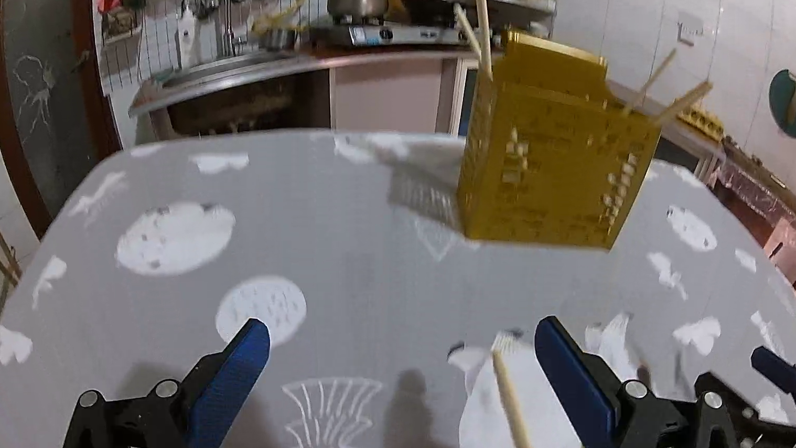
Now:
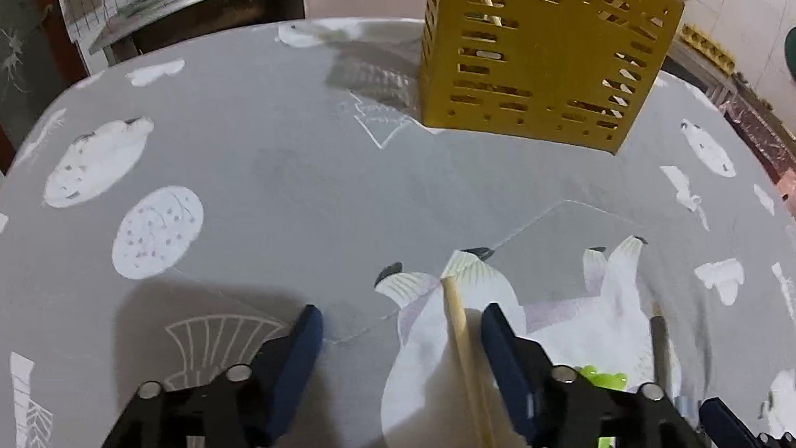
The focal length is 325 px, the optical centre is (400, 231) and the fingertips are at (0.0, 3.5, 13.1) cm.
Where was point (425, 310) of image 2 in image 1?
[482, 372]
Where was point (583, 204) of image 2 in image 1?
[584, 294]
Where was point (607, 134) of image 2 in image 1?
[602, 237]
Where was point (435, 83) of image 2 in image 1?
[478, 210]
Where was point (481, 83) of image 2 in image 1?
[511, 208]
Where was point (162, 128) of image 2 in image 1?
[243, 221]
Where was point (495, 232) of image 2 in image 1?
[524, 317]
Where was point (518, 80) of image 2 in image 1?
[538, 204]
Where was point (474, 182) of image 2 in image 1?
[507, 282]
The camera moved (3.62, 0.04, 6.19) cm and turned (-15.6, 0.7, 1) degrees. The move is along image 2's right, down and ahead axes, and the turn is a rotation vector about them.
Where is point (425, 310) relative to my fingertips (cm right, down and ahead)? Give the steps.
Same point in image 1: (482, 372)
Lens distortion: too large to triangulate
Depth ≈ 12.6 cm
Right of the camera = (x - centre x) · depth / focal length = (425 - 400) · 12.6 / 325 = 1.0 cm
Down from the camera = (y - centre y) · depth / focal length = (310 - 231) · 12.6 / 325 = 3.1 cm
From the fingertips = (right, down, depth) - fingertips = (1.0, 3.1, 12.6) - (0.0, 3.5, 13.1) = (1.0, -0.4, -0.5) cm
Between the fingers? yes
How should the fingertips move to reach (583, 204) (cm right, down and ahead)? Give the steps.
Same point in image 1: (584, 294)
Lens distortion: too large to triangulate
Depth ≈ 16.5 cm
Right of the camera ≈ 10.5 cm
Down from the camera ≈ -1.6 cm
From the fingertips = (right, down, depth) - fingertips = (10.5, -1.6, 16.5) - (0.0, 3.5, 13.1) = (10.5, -5.1, 3.4) cm
Between the fingers? no
